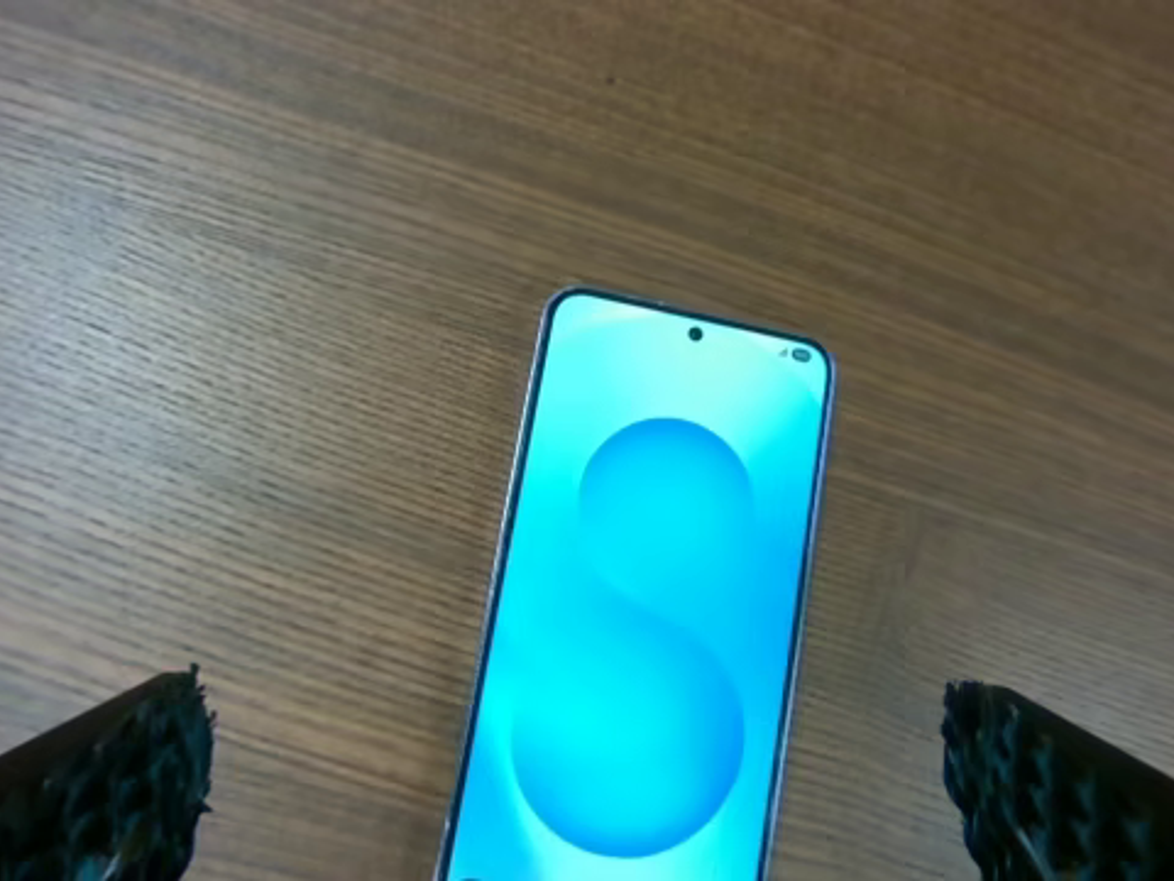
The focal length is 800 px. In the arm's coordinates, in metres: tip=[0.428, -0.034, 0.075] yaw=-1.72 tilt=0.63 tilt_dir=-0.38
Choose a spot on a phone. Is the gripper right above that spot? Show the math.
Phone: at (651, 610)
Spot straight below the gripper: (530, 653)
Offset right in the picture: about 0.027 m
Offset up in the picture: about 0.009 m
Picture right, in the arm's axes = (cos(yaw), sin(yaw)) = (cos(-1.72), sin(-1.72)) = (-0.149, -0.989)
Picture up, in the arm's axes = (-sin(yaw), cos(yaw)) = (0.989, -0.149)
Move = offset right * picture right + offset up * picture up = 0.027 * (-0.149, -0.989) + 0.009 * (0.989, -0.149) = (0.005, -0.028) m
Target = tip + move = (0.428, -0.034) + (0.005, -0.028) = (0.433, -0.062) m
Distance to move = sqrt(0.005^2 + (-0.028)^2) = 0.028 m
Lined up (within 0.02 m)? 0.028 >= 0.02, so no
